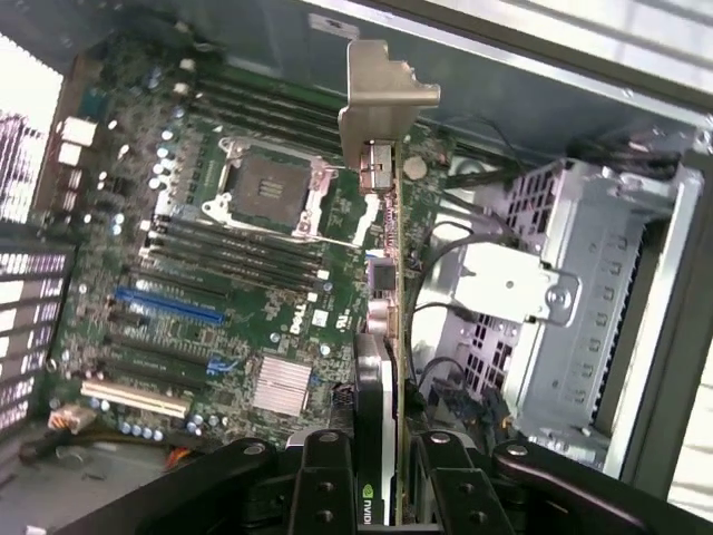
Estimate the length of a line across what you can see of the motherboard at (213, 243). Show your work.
Physical span ≈ 31.6 cm
Opposite edges: (196, 438), (230, 65)
Apparent span = √((230 − 196)² + (438 − 65)²) = 375 px
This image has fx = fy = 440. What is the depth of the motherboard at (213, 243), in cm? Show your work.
Depth = focal length × physical span / apparent span = 440 × 31.6 / 375 = 37.1 cm
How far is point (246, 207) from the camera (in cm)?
37.0
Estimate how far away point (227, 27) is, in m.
0.305
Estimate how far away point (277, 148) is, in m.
0.370
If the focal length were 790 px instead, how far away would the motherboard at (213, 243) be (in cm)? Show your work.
Depth = focal length × physical span / apparent span = 790 × 31.6 / 375 = 66.6 cm
